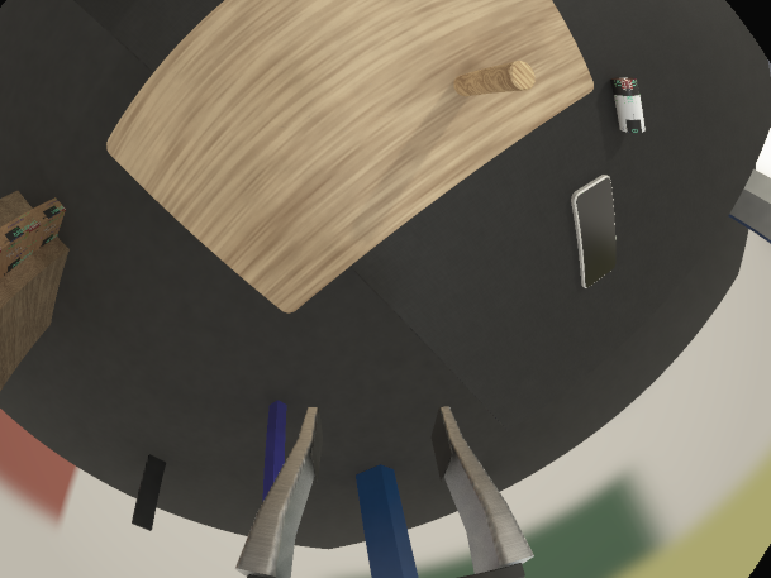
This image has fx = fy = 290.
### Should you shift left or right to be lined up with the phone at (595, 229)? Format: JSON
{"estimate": "right"}

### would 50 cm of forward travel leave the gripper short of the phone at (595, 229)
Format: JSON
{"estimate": false}

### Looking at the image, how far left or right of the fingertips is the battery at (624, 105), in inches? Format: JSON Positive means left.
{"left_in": -10.6}

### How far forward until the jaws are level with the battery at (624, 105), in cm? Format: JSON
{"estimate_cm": 14.9}

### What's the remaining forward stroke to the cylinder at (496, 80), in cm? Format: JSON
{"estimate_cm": 8.3}

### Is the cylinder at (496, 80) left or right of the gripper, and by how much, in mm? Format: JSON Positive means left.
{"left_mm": -75}

